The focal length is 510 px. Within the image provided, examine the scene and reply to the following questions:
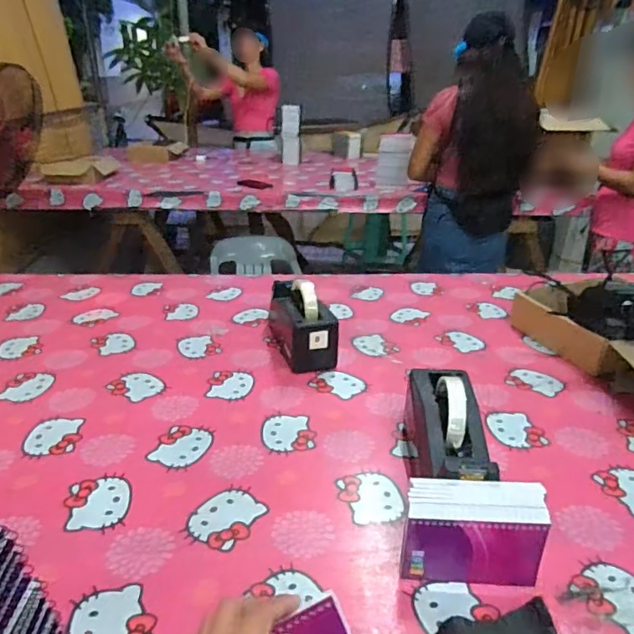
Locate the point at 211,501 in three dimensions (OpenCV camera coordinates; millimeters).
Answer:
(-124, 216, 587)

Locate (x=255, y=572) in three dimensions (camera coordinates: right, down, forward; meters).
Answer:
(-0.063, 0.258, 0.506)

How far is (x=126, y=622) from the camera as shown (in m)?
0.456

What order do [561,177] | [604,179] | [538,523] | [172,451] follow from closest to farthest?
[538,523] → [172,451] → [604,179] → [561,177]

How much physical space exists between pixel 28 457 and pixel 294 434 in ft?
1.144

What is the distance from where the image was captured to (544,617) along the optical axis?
0.455m

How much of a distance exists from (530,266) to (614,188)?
1.556 ft

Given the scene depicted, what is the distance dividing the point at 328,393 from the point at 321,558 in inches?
11.71

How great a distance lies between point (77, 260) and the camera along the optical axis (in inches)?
87.29

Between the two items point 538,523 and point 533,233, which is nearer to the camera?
point 538,523

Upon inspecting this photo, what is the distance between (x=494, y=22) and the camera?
1.697 m

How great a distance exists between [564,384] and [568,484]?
0.235 meters

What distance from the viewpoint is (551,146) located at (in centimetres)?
212.5

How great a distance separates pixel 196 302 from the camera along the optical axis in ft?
3.566

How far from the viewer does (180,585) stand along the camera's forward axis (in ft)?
1.606

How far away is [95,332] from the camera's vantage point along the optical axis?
0.947 meters

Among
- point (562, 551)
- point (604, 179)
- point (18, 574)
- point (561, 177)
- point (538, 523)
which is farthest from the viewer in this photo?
point (561, 177)

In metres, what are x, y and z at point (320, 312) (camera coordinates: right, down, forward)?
(0.005, -0.007, 0.840)

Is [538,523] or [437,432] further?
[437,432]

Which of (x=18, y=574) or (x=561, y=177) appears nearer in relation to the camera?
(x=18, y=574)

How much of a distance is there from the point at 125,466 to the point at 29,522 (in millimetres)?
119

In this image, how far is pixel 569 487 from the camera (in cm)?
62.2

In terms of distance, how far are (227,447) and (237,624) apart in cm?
34.1
